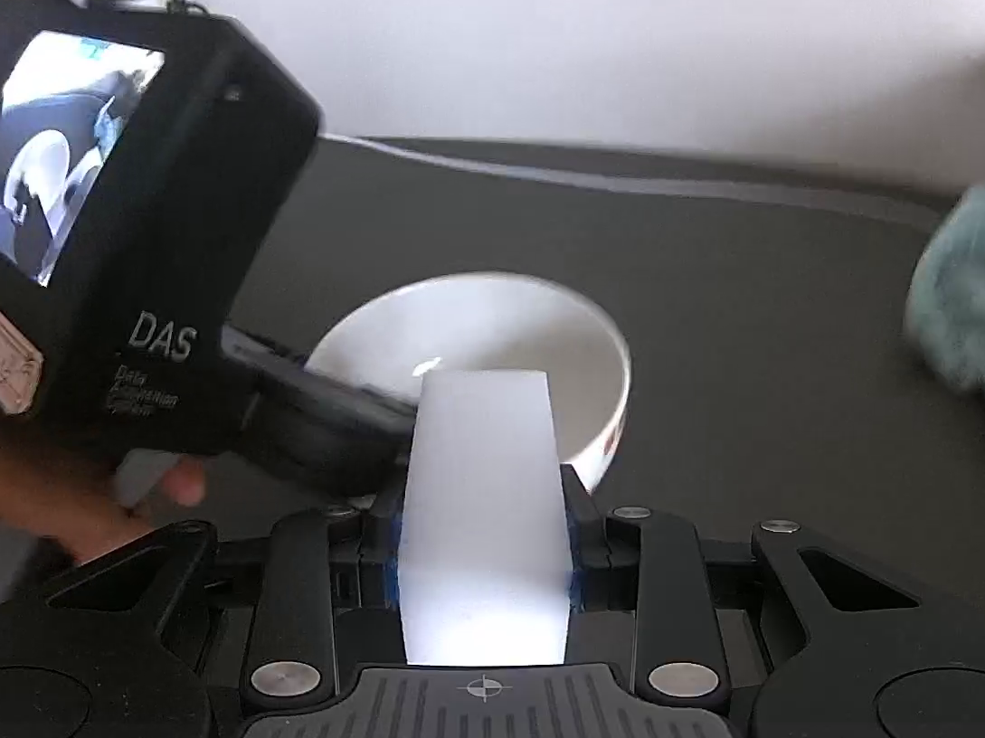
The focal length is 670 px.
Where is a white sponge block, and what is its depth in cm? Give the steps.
Pixel: (485, 558)
Endpoints: (402, 519), (565, 519)
Size in pixels = 565 − 402 = 163 px
Actual size ≈ 2.7 cm
Depth = focal length × actual size ÷ size in pixels = 670 × 2.7 ÷ 163 = 11.1 cm
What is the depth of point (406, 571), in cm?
10.2
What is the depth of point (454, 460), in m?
0.117
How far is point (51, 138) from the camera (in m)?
0.097
